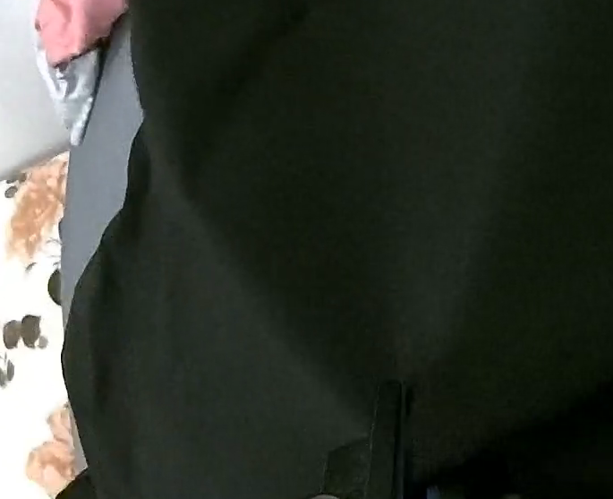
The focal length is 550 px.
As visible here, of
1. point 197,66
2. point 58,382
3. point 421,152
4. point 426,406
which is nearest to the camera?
point 426,406

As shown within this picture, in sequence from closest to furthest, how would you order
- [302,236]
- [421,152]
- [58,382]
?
[421,152] → [302,236] → [58,382]

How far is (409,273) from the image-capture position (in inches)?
5.26

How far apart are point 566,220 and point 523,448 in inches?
1.84

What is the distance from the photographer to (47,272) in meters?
0.765

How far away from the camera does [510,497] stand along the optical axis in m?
0.082

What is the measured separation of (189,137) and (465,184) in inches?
4.32

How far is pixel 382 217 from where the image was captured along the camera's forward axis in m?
0.144

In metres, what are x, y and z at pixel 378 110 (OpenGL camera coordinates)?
(0.019, 0.039, -0.151)

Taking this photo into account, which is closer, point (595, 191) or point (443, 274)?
point (595, 191)

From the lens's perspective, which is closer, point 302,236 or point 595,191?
point 595,191

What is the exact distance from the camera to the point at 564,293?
0.316 feet

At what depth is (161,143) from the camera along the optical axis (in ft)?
0.644

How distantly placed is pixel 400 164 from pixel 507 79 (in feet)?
0.128

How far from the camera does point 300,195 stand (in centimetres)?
16.7

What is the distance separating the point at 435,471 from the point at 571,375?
1.26 inches

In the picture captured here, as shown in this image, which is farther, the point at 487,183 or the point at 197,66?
the point at 197,66

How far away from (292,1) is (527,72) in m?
0.105

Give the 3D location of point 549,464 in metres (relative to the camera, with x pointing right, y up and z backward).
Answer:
(0.047, -0.043, -0.096)

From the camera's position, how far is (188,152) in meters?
0.193

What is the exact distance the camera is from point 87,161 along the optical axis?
0.626m

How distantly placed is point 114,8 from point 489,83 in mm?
502

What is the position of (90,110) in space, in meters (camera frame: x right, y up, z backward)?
(-0.284, 0.176, -0.661)
